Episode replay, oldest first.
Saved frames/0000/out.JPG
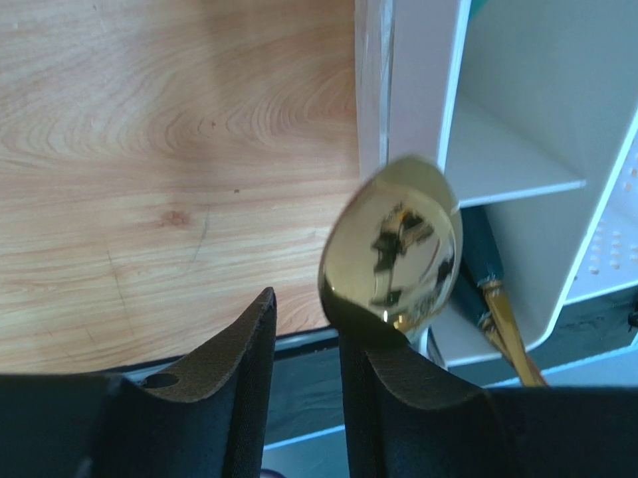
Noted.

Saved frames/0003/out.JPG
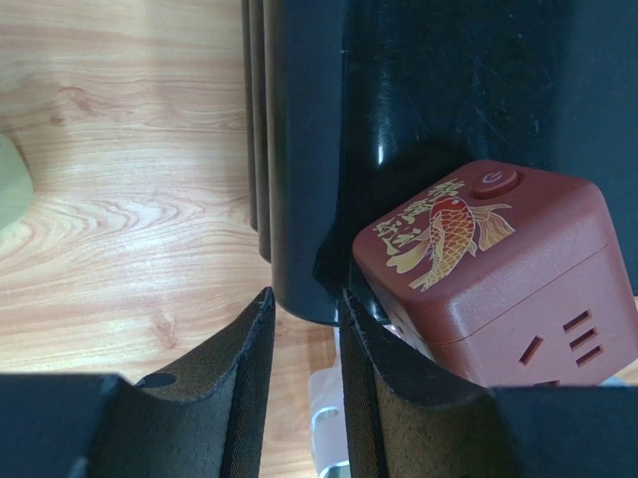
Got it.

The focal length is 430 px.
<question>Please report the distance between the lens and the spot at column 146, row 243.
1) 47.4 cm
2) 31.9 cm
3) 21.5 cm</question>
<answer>2</answer>
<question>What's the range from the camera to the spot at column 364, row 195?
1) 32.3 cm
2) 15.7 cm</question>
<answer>2</answer>
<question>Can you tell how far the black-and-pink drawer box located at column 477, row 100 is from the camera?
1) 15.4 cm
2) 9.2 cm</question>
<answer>1</answer>
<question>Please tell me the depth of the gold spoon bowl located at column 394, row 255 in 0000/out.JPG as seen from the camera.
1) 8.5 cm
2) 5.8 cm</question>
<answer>1</answer>
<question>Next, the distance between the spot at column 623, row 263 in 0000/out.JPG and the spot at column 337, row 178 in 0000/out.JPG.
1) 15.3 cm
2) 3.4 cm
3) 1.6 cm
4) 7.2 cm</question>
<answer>1</answer>
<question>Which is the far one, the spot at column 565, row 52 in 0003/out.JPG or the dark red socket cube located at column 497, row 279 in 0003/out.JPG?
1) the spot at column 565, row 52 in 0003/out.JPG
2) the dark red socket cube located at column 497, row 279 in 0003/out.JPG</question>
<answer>1</answer>
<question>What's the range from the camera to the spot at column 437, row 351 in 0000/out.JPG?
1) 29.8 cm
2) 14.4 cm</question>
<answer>2</answer>
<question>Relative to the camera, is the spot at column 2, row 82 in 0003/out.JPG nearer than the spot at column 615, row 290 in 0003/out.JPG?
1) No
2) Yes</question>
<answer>1</answer>
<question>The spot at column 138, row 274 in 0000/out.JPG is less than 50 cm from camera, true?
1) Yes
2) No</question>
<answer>1</answer>
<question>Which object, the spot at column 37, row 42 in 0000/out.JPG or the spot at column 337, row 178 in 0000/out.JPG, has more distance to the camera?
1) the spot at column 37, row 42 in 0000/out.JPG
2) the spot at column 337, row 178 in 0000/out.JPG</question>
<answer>2</answer>
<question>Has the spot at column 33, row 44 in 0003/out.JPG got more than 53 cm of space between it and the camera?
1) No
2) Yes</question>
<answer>1</answer>
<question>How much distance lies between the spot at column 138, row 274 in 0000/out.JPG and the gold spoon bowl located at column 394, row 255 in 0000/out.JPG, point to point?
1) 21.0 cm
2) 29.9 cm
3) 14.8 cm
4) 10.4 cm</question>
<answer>1</answer>
